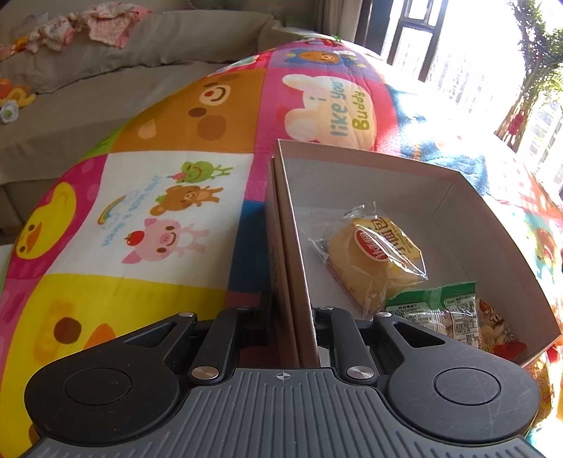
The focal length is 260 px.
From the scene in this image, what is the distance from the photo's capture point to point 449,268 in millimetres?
203

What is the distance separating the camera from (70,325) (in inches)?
5.16

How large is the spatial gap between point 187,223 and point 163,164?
0.408ft

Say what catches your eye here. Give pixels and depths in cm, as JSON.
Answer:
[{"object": "yellow wrapped bun", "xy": [377, 254], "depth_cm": 16.4}, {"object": "green snack packet", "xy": [440, 310], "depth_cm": 14.4}]

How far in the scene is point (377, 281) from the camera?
0.16 meters

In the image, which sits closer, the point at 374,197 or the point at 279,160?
the point at 279,160

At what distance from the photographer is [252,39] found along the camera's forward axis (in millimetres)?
952

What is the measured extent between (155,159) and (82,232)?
125 millimetres

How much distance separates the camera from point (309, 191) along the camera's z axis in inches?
8.24

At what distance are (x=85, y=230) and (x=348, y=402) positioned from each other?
0.945ft

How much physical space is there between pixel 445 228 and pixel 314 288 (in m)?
0.17

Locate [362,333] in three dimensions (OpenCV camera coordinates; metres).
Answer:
(0.028, 0.036, 0.087)

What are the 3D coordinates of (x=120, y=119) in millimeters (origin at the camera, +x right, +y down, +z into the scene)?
(-421, -291, 539)

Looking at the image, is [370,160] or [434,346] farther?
[370,160]

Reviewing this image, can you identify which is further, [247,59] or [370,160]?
[247,59]

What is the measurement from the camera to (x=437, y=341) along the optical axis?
0.07m

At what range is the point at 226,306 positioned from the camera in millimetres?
162

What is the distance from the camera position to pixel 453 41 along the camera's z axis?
174.8cm
